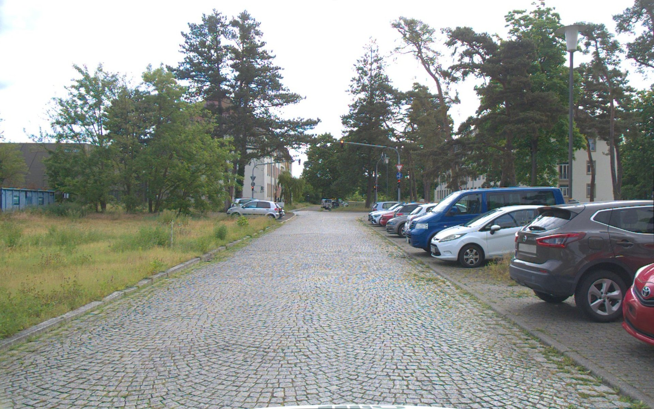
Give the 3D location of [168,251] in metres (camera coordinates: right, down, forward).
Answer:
(-4.57, 1.34, 15.30)

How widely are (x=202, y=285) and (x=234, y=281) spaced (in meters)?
0.71

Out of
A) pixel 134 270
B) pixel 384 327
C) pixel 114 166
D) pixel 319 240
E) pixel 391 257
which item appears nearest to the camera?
pixel 384 327

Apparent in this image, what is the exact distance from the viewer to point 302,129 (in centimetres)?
6227

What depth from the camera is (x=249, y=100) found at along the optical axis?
54422mm

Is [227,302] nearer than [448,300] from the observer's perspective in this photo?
Yes

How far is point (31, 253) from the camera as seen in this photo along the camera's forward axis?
545 inches

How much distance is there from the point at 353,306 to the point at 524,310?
262 centimetres

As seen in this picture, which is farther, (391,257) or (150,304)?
(391,257)

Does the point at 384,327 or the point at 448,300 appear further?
the point at 448,300

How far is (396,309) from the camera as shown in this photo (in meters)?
7.97

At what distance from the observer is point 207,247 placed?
1618cm

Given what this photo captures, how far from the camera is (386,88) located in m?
79.8

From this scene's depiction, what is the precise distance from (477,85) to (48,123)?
30.0 meters

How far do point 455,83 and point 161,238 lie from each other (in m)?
29.4

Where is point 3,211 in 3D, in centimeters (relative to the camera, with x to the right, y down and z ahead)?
(-1724, 50, 2883)

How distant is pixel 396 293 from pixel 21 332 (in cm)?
556

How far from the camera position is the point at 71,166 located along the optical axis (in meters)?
35.6

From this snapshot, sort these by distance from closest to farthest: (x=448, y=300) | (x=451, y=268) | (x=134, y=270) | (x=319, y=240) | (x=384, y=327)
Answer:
1. (x=384, y=327)
2. (x=448, y=300)
3. (x=134, y=270)
4. (x=451, y=268)
5. (x=319, y=240)

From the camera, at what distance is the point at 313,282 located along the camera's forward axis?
1049 cm

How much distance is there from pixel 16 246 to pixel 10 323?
1052 centimetres

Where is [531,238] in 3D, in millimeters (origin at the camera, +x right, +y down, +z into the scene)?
(2979, 536, 8211)

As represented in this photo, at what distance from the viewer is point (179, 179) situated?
36.3m
